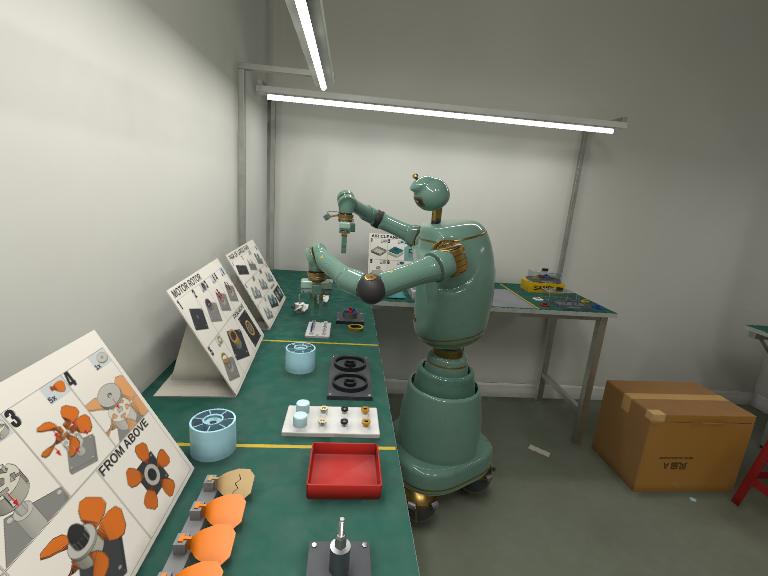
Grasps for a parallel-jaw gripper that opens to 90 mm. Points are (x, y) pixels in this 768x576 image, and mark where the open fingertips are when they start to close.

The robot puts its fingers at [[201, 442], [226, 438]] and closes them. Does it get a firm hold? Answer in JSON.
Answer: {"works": false, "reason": "too_narrow"}

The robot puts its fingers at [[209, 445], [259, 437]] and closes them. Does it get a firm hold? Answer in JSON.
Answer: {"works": false, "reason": "finger_hits_object"}

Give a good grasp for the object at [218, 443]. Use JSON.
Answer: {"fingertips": [[187, 437], [237, 429]]}

